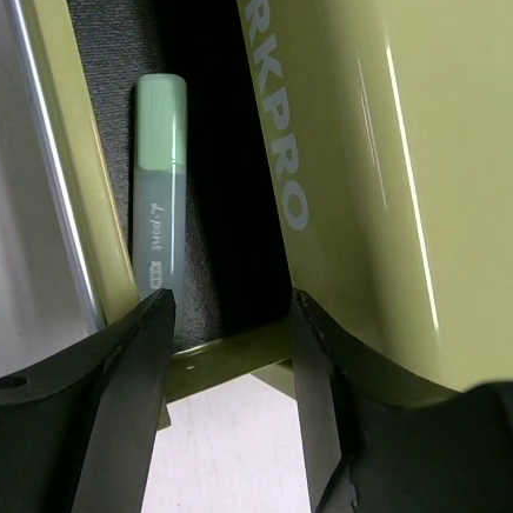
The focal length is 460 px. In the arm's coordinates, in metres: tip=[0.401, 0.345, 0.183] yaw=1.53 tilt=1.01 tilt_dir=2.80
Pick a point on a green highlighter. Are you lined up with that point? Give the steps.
Green highlighter: at (160, 184)
Where the gripper would land if lowered vertically: (133, 287)
Error right in the picture ≈ -0.009 m (measured in the arm's xy plane; from this camera angle, the point appears right of the landing spot)
Error up in the picture ≈ 0.048 m
Picture right, in the arm's axes = (cos(yaw), sin(yaw)) = (cos(1.53), sin(1.53)) = (0.041, 0.999)
Picture up, in the arm's axes = (-sin(yaw), cos(yaw)) = (-0.999, 0.041)
Move = error right × picture right + error up × picture up = -0.009 × (0.041, 0.999) + 0.048 × (-0.999, 0.041) = (-0.048, -0.007) m
Target = tip + move = (0.401, 0.345) + (-0.048, -0.007) = (0.353, 0.338) m
Length of the move = √((-0.048)² + (-0.007)²) = 0.049 m
Lined up (within 0.02 m)? 0.049 ≥ 0.02, so no
